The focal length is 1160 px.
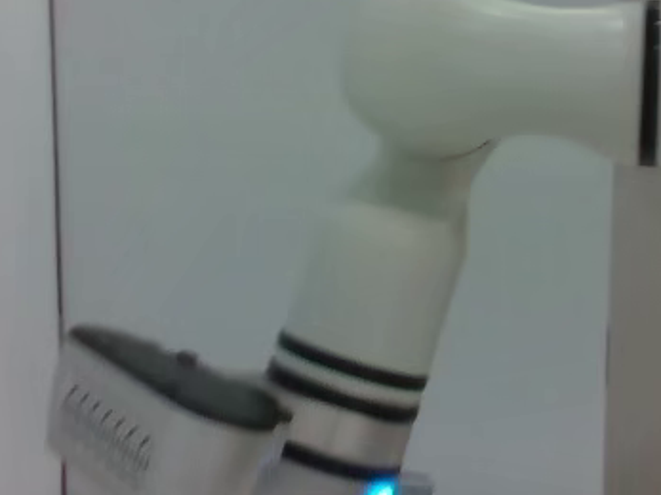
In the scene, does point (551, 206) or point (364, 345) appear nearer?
point (364, 345)

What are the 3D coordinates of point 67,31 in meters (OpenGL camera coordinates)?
(-0.180, 0.148, -0.789)

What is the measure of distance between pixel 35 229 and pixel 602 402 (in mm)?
399

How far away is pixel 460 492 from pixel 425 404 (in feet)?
0.214

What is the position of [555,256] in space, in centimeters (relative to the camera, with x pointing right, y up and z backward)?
(15.2, -0.6, -78.5)

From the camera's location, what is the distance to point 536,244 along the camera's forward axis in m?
0.785

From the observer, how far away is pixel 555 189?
77.8cm

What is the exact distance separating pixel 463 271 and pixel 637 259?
3.316 ft

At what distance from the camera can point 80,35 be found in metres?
0.789

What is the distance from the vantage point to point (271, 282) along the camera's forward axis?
0.809 m

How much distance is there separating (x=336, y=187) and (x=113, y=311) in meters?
0.180

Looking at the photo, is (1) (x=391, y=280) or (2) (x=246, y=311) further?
(2) (x=246, y=311)

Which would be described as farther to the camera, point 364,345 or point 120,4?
point 120,4

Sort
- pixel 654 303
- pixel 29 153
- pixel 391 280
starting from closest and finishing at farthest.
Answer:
pixel 391 280 → pixel 29 153 → pixel 654 303

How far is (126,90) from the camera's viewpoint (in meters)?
0.794

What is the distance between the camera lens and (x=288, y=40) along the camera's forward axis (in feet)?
2.558

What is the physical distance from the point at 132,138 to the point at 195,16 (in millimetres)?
95

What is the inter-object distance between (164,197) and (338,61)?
0.502ft

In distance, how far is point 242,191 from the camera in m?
0.800

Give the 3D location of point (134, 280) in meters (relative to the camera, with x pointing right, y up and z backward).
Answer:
(-0.137, -0.023, -0.817)

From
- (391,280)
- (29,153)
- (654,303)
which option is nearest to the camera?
(391,280)

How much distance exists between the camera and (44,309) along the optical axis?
0.802 meters

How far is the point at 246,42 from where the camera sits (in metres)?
0.782
